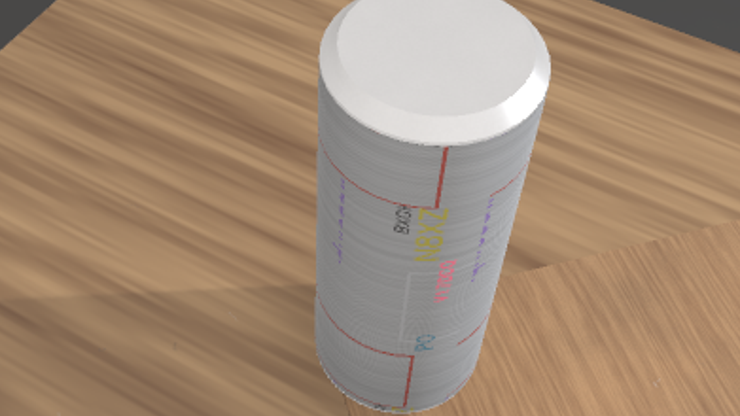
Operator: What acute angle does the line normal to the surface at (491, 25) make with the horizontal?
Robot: about 90 deg
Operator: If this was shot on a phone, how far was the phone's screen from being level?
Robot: about 38 deg
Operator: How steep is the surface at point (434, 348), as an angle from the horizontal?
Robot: about 90 deg
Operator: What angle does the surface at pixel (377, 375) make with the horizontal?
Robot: about 90 deg
